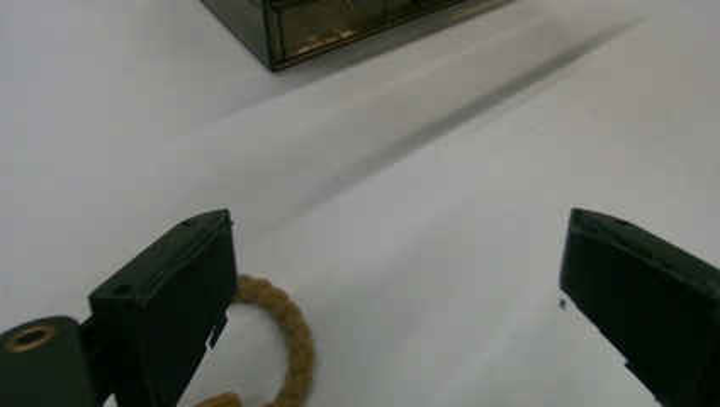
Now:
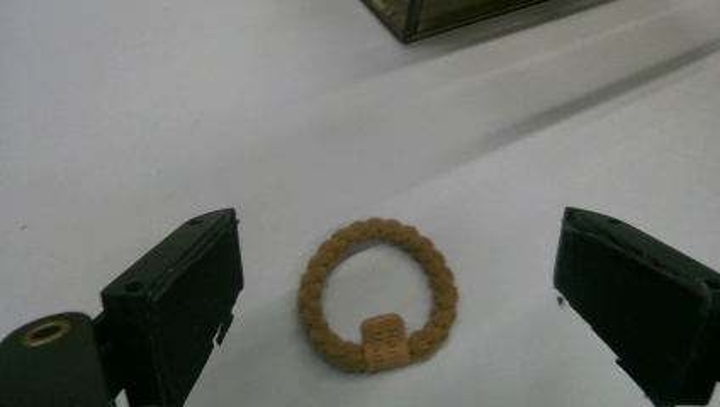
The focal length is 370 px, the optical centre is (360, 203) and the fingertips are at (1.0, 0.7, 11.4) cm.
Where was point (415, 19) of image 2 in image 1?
[277, 46]
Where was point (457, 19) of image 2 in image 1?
[330, 41]
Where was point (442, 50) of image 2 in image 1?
[315, 75]
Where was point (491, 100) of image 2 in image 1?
[367, 123]
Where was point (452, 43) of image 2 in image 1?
[326, 66]
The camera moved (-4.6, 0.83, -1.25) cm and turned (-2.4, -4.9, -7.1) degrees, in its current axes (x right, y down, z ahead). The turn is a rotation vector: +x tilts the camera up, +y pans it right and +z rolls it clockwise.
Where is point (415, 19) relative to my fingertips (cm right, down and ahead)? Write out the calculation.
In image 1: (277, 46)
Lens distortion: small
Without the rotation = (277, 46) rotated by (2.4, 4.9, 7.1) degrees = (329, 22)
Shift in x = 329 - 415 = -86 px
Pixels from centre = 329 - 360 = -31 px
Depth = (focal length × move right - pixels from centre × move ahead) / shift = (370 × (-4.6) - (-31) × (-1.25)) / (-86) = (-1702 - 38.75) / (-86) = -1740.75 / (-86) = 20.2 cm
Right of the camera ≈ 3.0 cm
Down from the camera ≈ -10.2 cm
From the fingertips = (right, down, depth) - fingertips = (3.0, -10.2, 20.2) - (1.0, 0.7, 11.4) = (2.0, -10.9, 8.8) cm
Between the fingers? no
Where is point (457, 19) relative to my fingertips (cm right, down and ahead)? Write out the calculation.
In image 1: (330, 41)
Lens distortion: small
Without the rotation = (330, 41) rotated by (2.4, 4.9, 7.1) degrees = (383, 22)
Shift in x = 383 - 457 = -74 px
Pixels from centre = 383 - 360 = 23 px
Depth = (focal length × move right - pixels from centre × move ahead) / shift = (370 × (-4.6) - 23 × (-1.25)) / (-74) = (-1702 - (-28.75)) / (-74) = -1673.25 / (-74) = 22.6 cm
Right of the camera ≈ 6.0 cm
Down from the camera ≈ -11.4 cm
From the fingertips = (right, down, depth) - fingertips = (6.0, -11.4, 22.6) - (1.0, 0.7, 11.4) = (5.0, -12.1, 11.2) cm
Between the fingers? no
